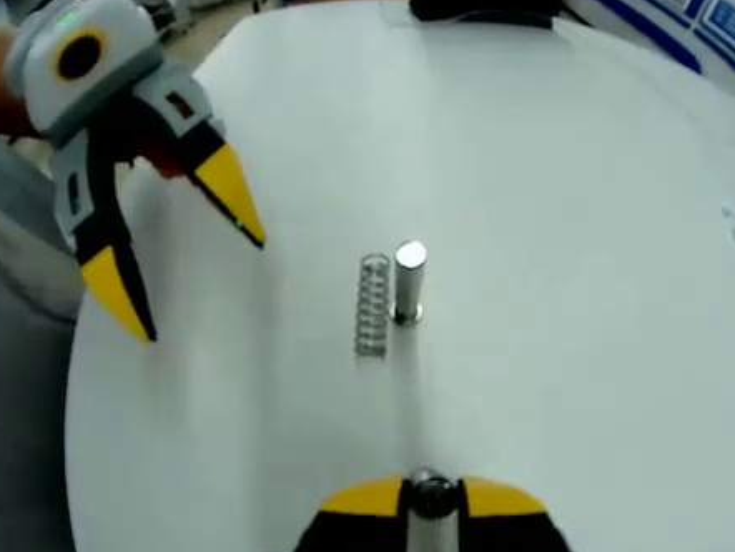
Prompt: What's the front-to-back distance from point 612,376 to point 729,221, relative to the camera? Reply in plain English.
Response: About 55 millimetres.

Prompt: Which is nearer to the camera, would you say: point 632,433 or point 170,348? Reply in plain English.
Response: Closer: point 632,433

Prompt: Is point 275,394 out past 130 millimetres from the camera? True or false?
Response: true

